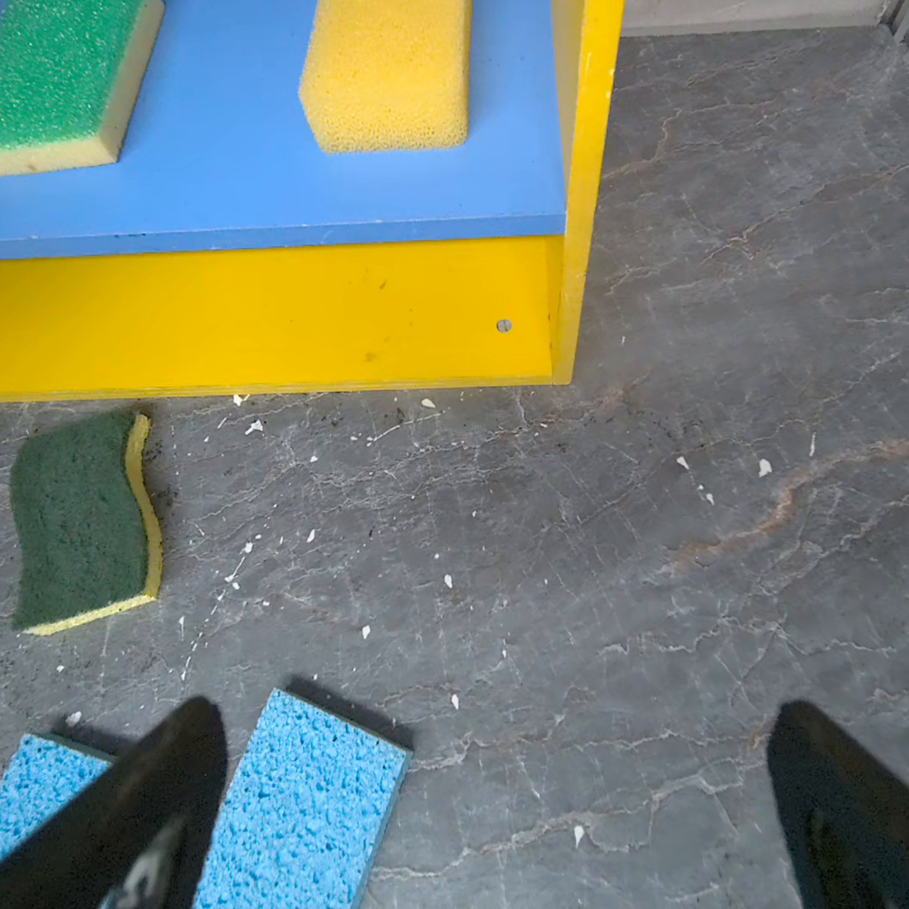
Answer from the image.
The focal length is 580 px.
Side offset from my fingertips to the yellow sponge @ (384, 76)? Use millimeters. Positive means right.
-54

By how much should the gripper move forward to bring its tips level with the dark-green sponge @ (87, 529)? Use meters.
0.191

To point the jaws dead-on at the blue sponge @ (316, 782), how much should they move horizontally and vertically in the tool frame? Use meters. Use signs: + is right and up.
-0.091, -0.187

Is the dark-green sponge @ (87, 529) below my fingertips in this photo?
no

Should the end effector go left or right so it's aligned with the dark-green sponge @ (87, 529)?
left

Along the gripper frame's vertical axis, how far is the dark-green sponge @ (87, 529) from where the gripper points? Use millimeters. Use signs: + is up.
-116

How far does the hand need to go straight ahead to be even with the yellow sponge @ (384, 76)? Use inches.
8.5

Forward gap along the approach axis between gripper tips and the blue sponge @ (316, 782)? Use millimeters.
105

